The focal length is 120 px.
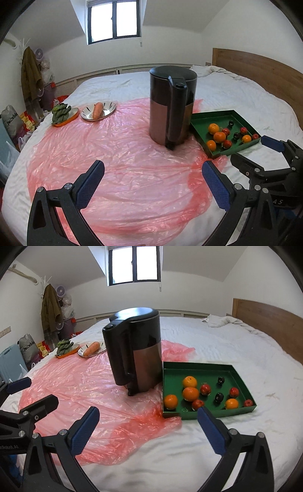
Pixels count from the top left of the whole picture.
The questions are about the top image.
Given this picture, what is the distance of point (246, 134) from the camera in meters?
0.38

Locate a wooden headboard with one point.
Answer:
[265, 75]

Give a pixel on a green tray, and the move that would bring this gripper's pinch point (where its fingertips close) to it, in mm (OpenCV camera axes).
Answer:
(223,112), offset (350, -109, 357)

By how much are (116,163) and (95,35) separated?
7.371 feet

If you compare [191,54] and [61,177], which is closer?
[61,177]

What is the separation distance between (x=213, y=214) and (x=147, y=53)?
6.915 ft

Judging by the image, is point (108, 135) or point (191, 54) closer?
point (108, 135)

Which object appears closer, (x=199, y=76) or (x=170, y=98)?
(x=170, y=98)

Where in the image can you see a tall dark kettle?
(170, 105)

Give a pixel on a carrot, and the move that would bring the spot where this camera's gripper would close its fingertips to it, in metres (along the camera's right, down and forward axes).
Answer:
[98,112], offset (-0.247, -0.105, 0.361)

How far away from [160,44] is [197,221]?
2177 mm

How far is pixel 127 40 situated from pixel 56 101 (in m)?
1.56

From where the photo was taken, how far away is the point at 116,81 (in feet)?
3.38

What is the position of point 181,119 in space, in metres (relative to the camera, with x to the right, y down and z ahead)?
(0.065, -0.018, 0.248)

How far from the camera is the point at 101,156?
1.041 feet

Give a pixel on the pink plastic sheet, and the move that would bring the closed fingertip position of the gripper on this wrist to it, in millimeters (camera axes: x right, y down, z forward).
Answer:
(113, 151), offset (-116, 37, 203)

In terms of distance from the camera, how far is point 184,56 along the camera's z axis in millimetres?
1809

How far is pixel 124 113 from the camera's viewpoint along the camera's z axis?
0.52m

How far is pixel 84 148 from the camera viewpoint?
1.130 ft

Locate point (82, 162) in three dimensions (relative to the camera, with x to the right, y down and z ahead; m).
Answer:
(-0.211, 0.105, 0.298)

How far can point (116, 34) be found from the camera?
1.47 m

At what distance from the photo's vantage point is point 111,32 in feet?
4.70
